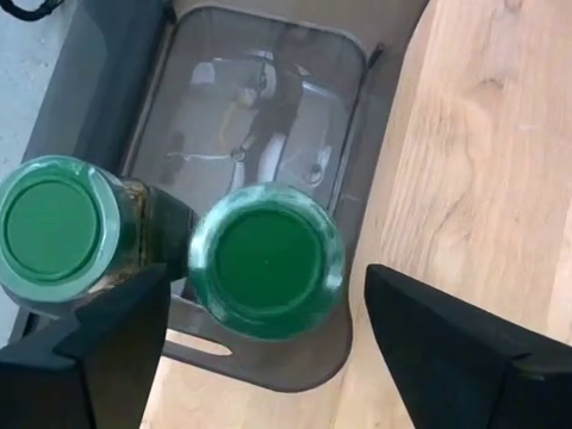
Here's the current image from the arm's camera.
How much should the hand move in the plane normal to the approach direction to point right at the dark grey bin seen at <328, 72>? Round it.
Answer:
Right: 5 centimeters and up: 6 centimeters
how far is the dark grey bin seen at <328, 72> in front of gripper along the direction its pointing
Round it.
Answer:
~15 centimeters
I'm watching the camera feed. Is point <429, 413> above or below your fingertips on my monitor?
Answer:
Below
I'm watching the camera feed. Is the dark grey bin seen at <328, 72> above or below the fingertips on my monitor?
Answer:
Above
